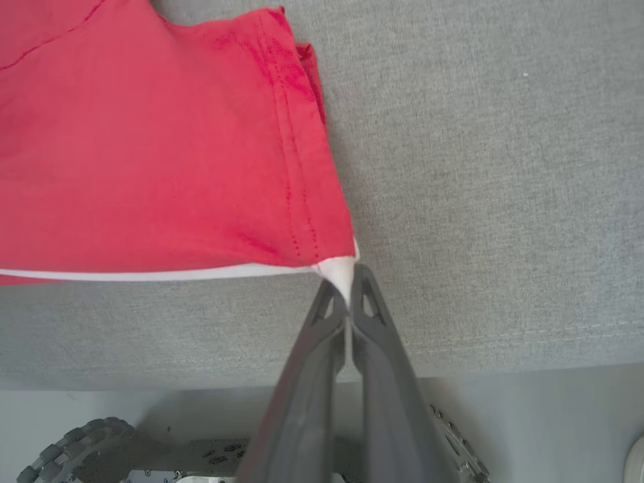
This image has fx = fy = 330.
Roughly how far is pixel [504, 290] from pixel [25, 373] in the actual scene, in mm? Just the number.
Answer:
314
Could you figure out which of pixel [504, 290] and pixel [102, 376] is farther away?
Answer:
pixel [102, 376]
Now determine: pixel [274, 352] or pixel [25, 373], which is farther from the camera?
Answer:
pixel [25, 373]
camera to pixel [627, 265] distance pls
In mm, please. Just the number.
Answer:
140
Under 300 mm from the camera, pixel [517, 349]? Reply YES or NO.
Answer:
YES
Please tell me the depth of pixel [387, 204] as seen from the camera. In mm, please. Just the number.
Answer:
167
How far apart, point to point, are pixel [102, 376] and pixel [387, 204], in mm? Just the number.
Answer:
213
